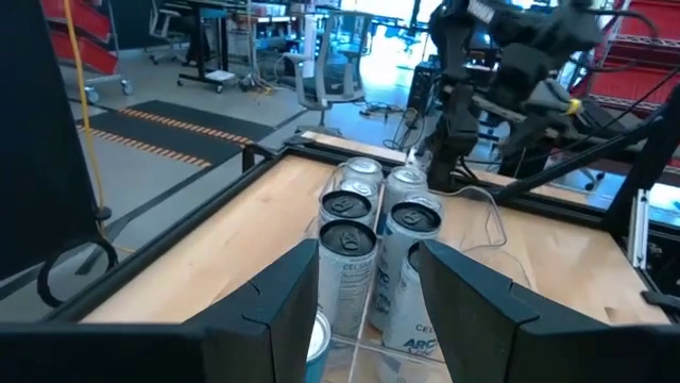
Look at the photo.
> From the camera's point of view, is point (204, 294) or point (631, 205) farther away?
point (631, 205)
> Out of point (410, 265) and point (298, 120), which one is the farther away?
point (298, 120)
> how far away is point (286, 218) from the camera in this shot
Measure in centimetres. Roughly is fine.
about 62 centimetres
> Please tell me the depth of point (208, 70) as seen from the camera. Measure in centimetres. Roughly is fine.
about 491 centimetres
